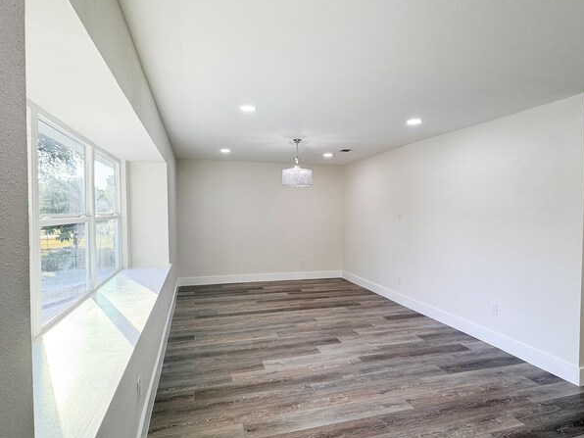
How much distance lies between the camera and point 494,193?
3.31 m

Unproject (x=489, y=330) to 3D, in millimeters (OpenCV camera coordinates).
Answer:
(2073, 1173, 3387)

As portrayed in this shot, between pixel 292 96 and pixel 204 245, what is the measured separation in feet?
13.3

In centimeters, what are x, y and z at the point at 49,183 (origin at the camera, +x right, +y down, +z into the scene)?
(-136, -20, 186)

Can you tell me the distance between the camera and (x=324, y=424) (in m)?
2.13

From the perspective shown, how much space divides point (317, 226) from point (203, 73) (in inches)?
185

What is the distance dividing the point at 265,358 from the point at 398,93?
2.62 metres

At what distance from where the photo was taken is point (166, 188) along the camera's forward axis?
3.77 m

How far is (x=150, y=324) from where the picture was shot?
226cm

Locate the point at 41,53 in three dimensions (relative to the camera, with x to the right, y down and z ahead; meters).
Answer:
(-0.89, -0.59, 1.19)

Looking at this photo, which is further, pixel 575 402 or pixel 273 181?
pixel 273 181

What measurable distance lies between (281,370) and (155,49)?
2.59m

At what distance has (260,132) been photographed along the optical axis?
386cm

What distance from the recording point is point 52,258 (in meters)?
1.90

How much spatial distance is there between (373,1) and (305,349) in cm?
294

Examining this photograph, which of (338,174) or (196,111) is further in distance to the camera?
(338,174)

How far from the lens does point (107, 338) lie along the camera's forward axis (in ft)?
5.58

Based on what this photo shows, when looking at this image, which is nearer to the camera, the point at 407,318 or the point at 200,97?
the point at 200,97

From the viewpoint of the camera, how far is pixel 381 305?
4.81 meters

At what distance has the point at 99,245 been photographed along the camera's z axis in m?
2.83

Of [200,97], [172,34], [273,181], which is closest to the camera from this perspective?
[172,34]

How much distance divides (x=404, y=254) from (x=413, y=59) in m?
3.26

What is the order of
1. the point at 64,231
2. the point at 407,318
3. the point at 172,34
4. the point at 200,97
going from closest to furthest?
1. the point at 172,34
2. the point at 64,231
3. the point at 200,97
4. the point at 407,318
